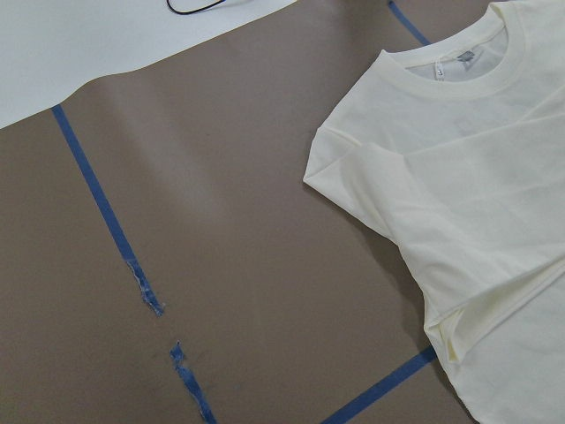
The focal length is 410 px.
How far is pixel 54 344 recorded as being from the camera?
1.101ft

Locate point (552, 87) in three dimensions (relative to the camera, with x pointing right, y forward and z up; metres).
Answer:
(0.298, 0.453, 0.140)

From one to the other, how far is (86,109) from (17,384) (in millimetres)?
269

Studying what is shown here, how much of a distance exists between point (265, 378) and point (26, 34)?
2.040 ft

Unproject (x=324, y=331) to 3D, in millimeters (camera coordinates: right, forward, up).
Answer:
(35, 343, -98)

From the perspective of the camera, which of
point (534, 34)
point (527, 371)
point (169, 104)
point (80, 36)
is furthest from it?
point (80, 36)

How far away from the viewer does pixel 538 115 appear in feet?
1.431

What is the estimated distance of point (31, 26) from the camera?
62.5cm

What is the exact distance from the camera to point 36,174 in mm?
399

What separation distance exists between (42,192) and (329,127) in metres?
0.287

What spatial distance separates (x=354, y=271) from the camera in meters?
0.365

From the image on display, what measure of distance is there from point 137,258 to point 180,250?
0.126 ft

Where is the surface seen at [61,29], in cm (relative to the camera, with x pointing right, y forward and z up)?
(-33.8, 62.3, 28.2)

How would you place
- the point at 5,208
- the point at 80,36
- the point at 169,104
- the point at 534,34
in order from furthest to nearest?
1. the point at 80,36
2. the point at 534,34
3. the point at 169,104
4. the point at 5,208

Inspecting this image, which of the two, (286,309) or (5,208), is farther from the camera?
(5,208)

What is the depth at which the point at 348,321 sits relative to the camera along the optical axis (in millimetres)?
347

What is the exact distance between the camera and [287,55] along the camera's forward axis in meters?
0.468

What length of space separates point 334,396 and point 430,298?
0.113 meters

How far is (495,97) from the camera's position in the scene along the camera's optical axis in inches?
17.55

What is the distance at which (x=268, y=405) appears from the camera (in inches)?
12.58

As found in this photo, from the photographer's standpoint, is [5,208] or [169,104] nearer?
[5,208]

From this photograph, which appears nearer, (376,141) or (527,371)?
(527,371)

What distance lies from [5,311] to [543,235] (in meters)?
0.479
